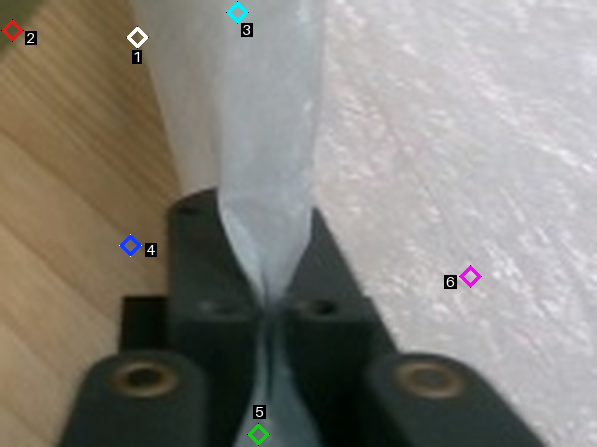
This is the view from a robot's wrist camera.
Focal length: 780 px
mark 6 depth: 0.108 m
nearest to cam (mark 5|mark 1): mark 5
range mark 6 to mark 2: 0.081 m
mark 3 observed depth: 0.093 m
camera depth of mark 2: 0.123 m
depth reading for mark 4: 0.115 m
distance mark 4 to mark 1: 0.040 m
